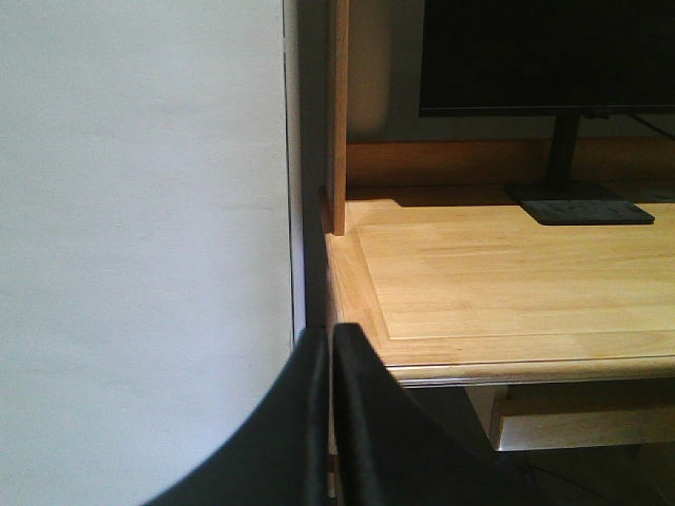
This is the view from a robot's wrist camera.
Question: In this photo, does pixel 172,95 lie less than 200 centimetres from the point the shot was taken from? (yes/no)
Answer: Yes.

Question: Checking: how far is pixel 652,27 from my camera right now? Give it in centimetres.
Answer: 75.3 centimetres.

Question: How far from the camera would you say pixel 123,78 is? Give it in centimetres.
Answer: 64.7 centimetres.

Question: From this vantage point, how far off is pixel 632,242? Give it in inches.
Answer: 28.2 inches.

